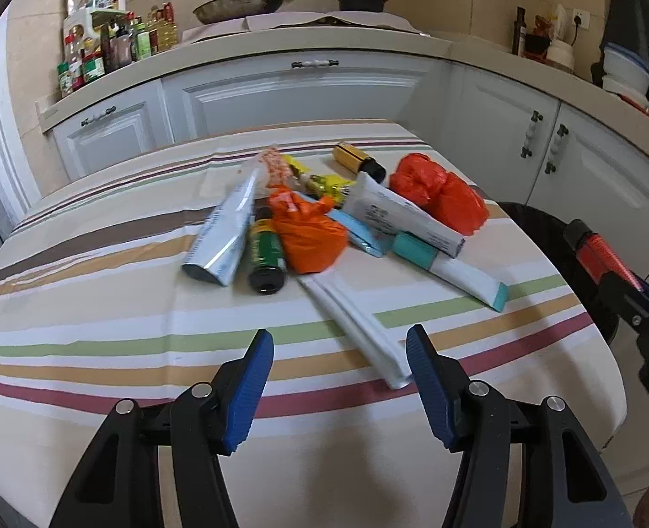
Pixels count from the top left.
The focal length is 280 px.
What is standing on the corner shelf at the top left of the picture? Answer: It is a group of small bottles and jars, which look like sauces or seasonings.
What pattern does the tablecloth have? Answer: It has stripes in several colours, including green, tan, brown and dark red, on a pale background.
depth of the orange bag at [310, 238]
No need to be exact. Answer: 0.17 meters
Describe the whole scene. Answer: A robot gripper with two blue-padded fingers faces a round table in a kitchen. A pile of small items, including tubes, batteries and crumpled plastic bags, sits on the table. Behind it are pale cabinets under a curved countertop, with bottles and jars at the upper left.
